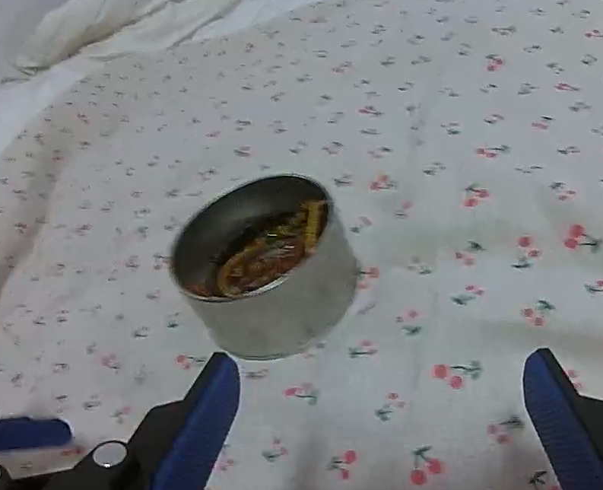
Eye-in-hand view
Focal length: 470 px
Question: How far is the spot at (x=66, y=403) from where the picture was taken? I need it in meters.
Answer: 0.286

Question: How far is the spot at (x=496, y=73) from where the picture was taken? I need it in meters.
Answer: 0.315

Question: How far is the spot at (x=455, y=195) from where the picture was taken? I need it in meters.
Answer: 0.247

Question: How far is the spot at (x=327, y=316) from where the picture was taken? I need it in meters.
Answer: 0.240

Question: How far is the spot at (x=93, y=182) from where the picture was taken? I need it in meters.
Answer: 0.475

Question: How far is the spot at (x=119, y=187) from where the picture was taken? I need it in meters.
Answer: 0.435

